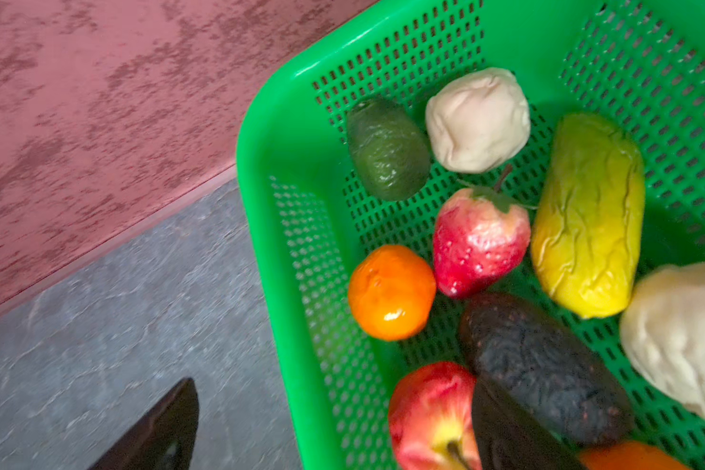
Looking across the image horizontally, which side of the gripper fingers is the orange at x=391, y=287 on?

right

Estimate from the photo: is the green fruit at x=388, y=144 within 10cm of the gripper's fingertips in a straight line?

no

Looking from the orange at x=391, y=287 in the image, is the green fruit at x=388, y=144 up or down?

up

